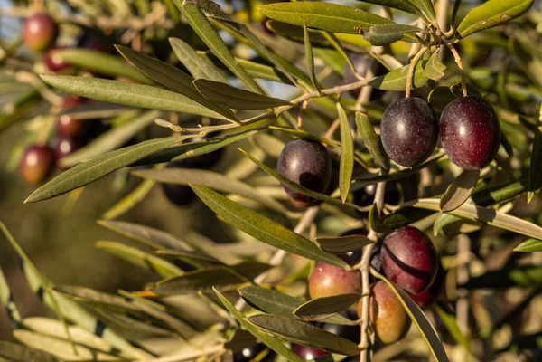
The dark purple olive at pixel (x=470, y=132) is approximately 17 mm in width.
The unripe olive at pixel (x=386, y=313) is approximately 15 mm in width.
Seen from the camera, the dark purple olive at pixel (x=470, y=132) lies at a depth of 248 mm.
The longest side of the narrow green leaf at pixel (x=128, y=95) is approximately 60 mm.
